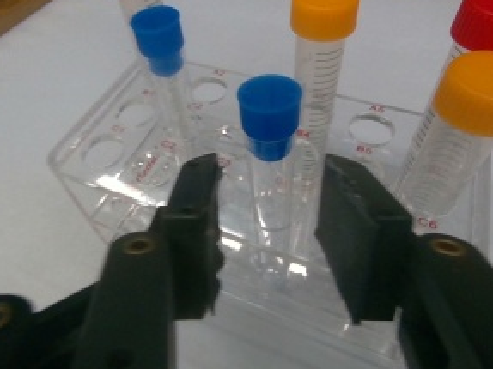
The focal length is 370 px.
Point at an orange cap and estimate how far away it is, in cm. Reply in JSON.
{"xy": [490, 91], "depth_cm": 8.4}
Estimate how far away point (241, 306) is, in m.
0.177
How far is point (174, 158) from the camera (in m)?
0.146
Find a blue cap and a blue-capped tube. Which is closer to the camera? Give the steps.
Blue cap: pixel (157, 21), depth ≈ 12.0 cm
Blue-capped tube: pixel (270, 93), depth ≈ 9.6 cm
Depths: 9.6 < 12.0
Closer: blue-capped tube
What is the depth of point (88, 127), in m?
0.155
